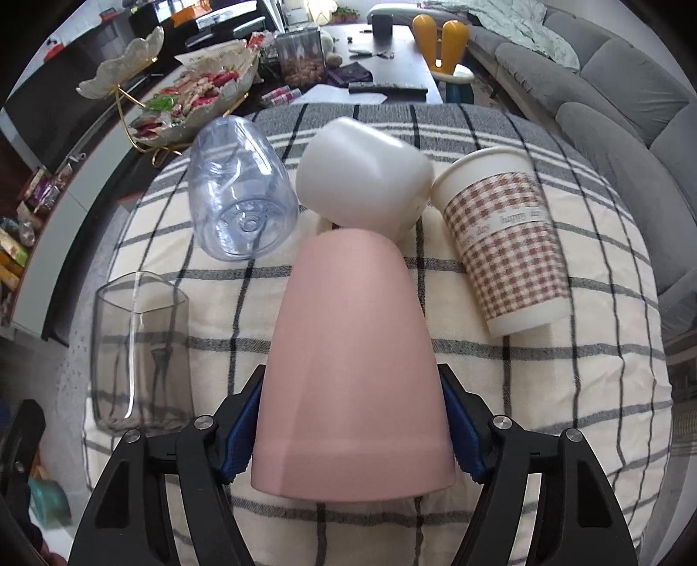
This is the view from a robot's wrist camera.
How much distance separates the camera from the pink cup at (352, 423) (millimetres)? 69 millimetres
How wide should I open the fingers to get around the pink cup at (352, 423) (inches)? 2.4 inches
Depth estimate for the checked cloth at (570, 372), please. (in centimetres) 12.8 centimetres
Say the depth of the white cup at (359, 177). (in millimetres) 125 millimetres
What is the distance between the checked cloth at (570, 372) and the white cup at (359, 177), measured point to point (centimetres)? 17.7 centimetres
